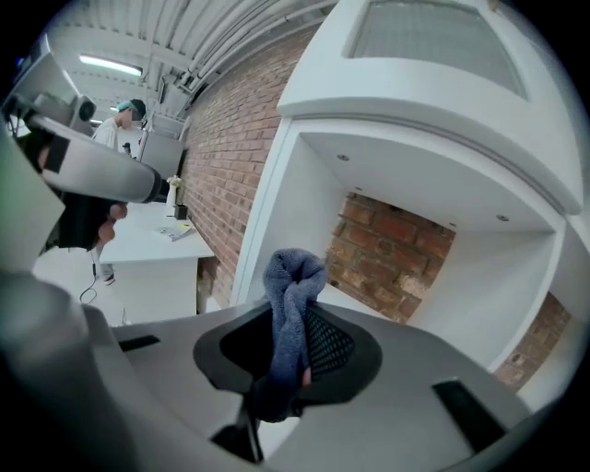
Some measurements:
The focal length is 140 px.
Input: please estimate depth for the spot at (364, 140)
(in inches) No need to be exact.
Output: ~4 inches
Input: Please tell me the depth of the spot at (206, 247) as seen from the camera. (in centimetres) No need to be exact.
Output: ~79 centimetres
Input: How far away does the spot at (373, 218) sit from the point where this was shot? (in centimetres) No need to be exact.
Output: ~34 centimetres
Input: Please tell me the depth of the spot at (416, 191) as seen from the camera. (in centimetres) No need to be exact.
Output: ~13 centimetres
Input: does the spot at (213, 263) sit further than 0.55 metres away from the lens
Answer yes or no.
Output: yes
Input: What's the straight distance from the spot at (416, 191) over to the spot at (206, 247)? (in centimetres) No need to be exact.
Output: ~97 centimetres
